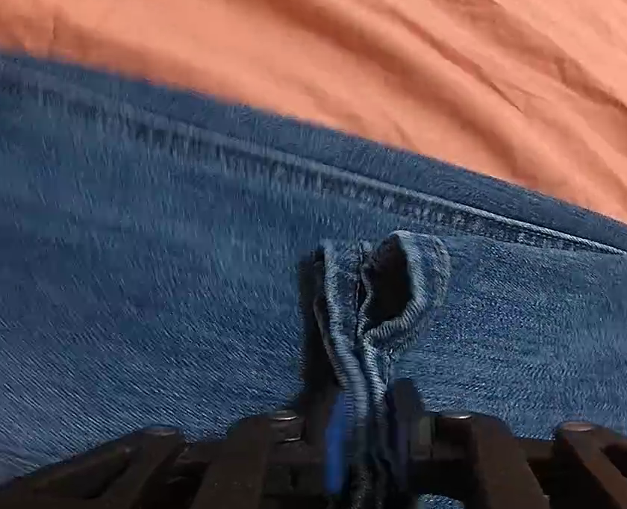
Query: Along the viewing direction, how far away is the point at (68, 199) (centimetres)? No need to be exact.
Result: 14cm
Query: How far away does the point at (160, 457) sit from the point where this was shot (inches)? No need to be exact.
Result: 3in
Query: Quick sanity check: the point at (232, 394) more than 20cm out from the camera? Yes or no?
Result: No
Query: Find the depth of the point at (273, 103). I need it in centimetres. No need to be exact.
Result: 19cm
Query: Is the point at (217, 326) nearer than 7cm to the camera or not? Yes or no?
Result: No
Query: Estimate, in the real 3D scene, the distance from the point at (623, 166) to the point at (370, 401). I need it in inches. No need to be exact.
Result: 8in
